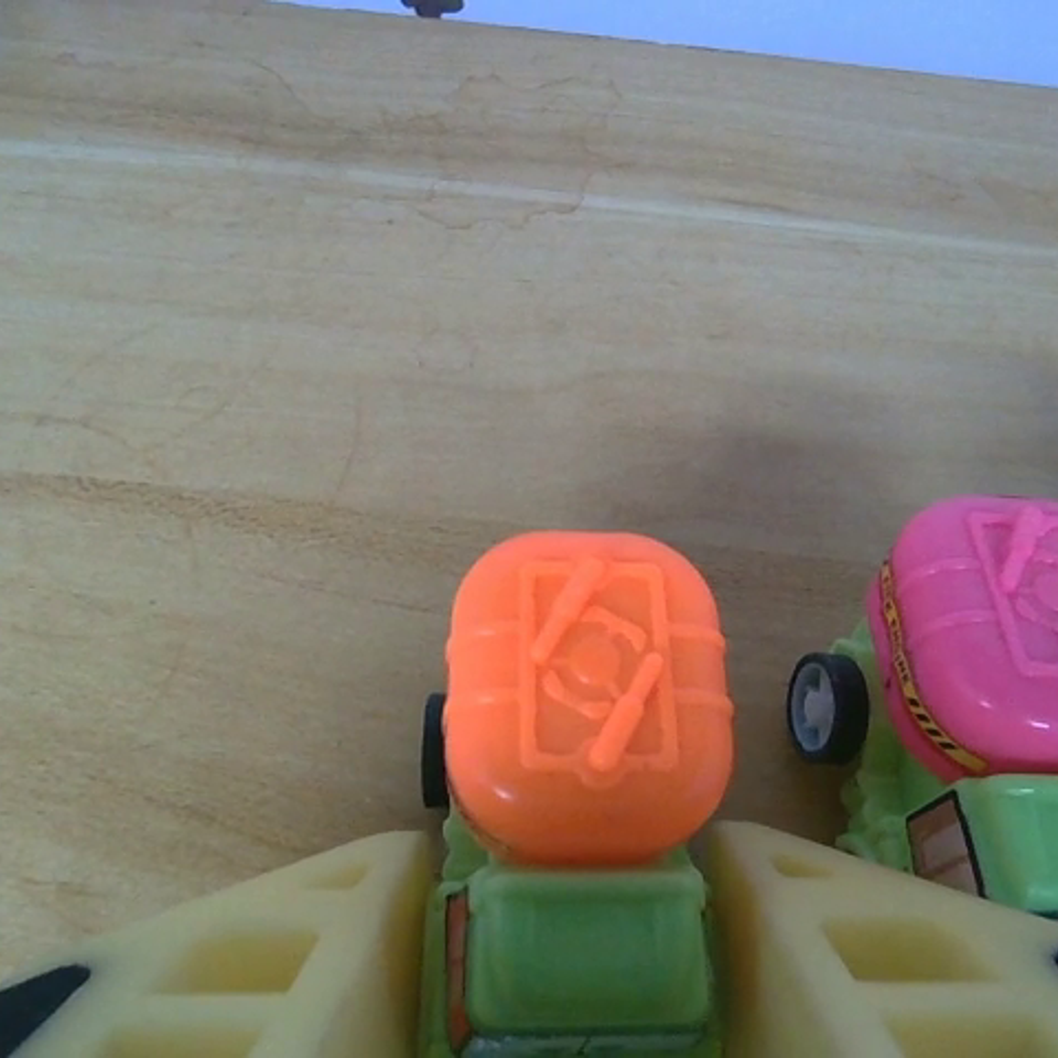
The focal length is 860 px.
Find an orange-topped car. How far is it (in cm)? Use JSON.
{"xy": [585, 721], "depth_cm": 7.0}
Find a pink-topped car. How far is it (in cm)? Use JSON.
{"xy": [1017, 655], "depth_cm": 8.0}
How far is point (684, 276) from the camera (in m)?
0.15
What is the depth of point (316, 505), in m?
0.12
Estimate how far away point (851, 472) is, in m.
0.13
